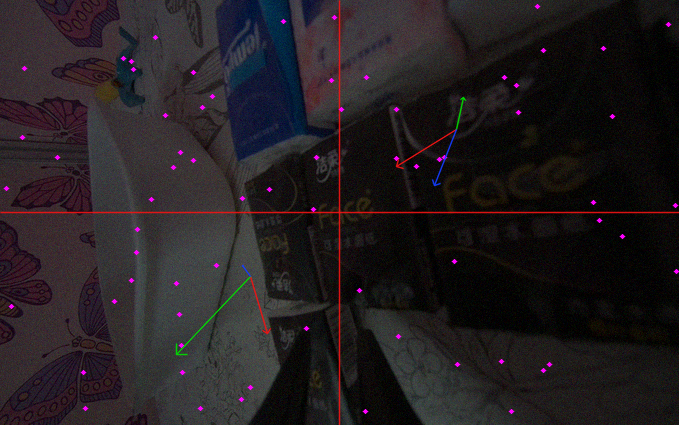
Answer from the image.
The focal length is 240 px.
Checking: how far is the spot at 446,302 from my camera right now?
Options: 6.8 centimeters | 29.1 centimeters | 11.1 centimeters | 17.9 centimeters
6.8 centimeters
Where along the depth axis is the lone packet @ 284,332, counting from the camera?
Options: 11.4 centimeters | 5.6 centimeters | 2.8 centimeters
11.4 centimeters
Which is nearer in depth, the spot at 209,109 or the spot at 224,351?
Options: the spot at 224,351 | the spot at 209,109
the spot at 209,109
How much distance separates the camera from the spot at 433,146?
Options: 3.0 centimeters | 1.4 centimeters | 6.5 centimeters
6.5 centimeters
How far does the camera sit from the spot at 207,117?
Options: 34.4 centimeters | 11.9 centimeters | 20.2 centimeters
20.2 centimeters
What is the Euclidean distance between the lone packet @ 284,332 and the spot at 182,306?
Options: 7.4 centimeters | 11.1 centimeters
11.1 centimeters
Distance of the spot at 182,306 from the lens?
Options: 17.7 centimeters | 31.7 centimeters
17.7 centimeters
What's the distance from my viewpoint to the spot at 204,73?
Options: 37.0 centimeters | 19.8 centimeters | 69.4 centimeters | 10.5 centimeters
19.8 centimeters
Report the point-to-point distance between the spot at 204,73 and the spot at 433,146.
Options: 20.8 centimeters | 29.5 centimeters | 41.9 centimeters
20.8 centimeters
